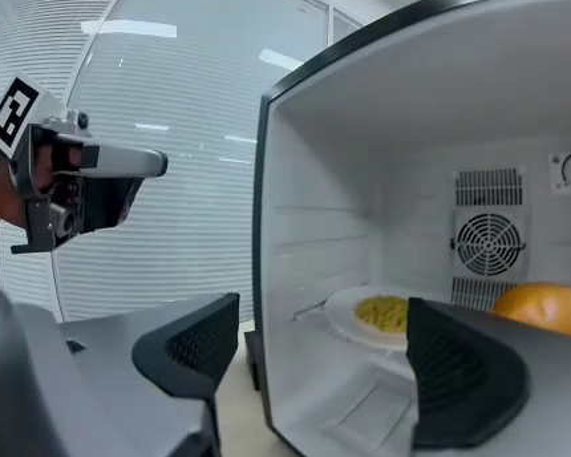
Input: Estimate the distance from the camera to the spot at pixel <425, 122>. (Unit: inches)
Output: 6.4
Input: From the camera, how far is the spot at pixel <405, 64>? (Unit: inches)
Output: 3.7
Input: Depth estimate for the spot at pixel <421, 369>, please. (Unit: inches)
Output: 2.6
